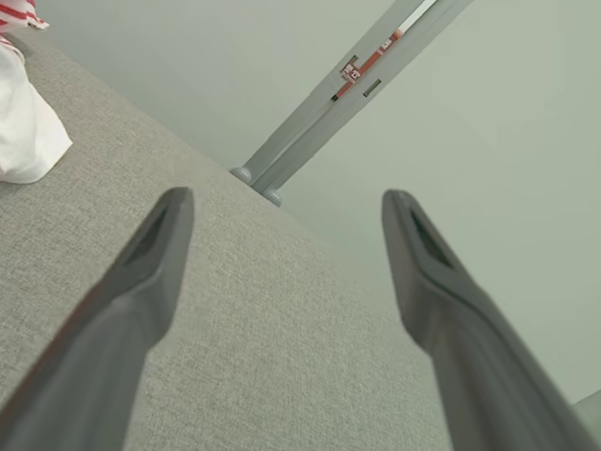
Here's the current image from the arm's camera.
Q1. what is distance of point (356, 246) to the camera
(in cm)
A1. 91.6 centimetres or so.

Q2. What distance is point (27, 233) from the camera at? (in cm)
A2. Depth: 25.3 centimetres.

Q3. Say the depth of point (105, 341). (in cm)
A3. The depth is 7.0 centimetres.

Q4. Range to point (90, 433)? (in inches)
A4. Roughly 2.4 inches.

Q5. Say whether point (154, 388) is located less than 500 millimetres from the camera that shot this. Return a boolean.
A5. true

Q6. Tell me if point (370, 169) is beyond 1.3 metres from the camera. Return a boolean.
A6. false

